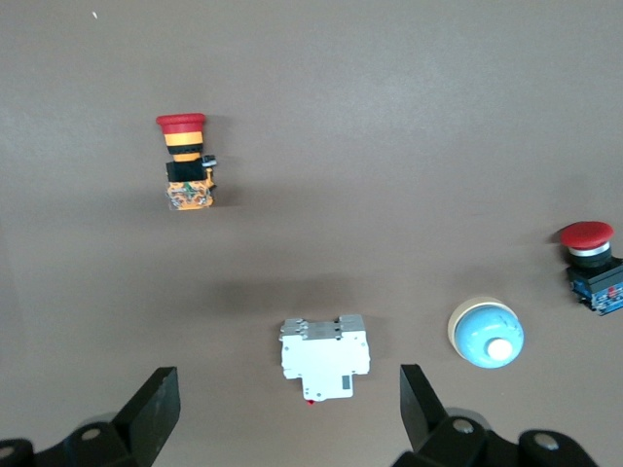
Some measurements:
(1) In this photo, is the breaker on the right or the left side of the gripper? Format: JSON
Solution: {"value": "right"}
(2) If the goal is clearance from the red button, is the correct sideways move for the gripper right or left? Format: JSON
Solution: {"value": "left"}
(3) Against the red button, is the breaker down or up in the picture? Format: JSON
Solution: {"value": "down"}
